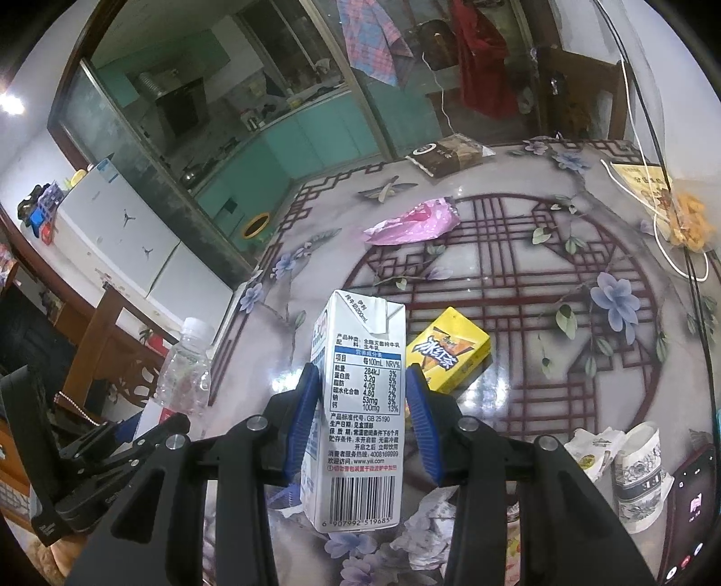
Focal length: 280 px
<question>Say how far the yellow tea carton seen at (448, 346) is from the white milk carton seen at (360, 405). Answer in millimeters. Return JSON.</question>
<answer>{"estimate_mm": 161}</answer>
<question>please estimate depth for the brown packet seen at (445, 153)
Answer in millimeters. Return JSON.</question>
<answer>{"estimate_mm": 461}</answer>
<question>depth of the yellow tea carton seen at (448, 346)
Answer in millimeters. Return JSON.</question>
<answer>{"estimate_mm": 248}</answer>
<question>Estimate depth: the point at (376, 400). Answer in millimeters. Return JSON.</question>
<answer>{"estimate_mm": 112}</answer>
<question>How far away from the viewer does the point at (205, 372) sit in millimeters? Return JSON.</question>
<answer>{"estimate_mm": 210}</answer>
<question>Determine the additional camera distance of the pink wrapper seen at (412, 221) over the white milk carton seen at (360, 405). Answer in millimeters. Return JSON.</question>
<answer>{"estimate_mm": 280}</answer>
